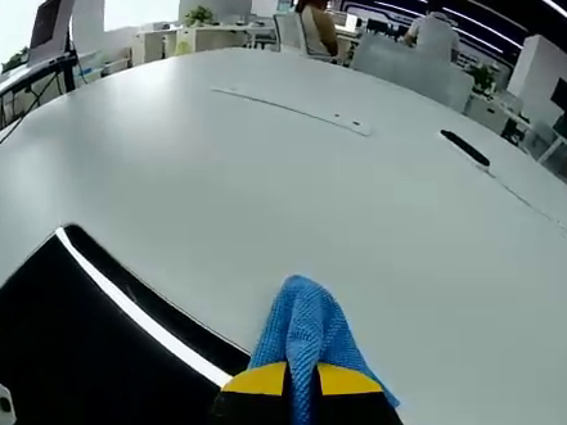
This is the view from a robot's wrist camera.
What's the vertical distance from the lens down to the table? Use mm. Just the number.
142
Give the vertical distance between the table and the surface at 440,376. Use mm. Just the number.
0
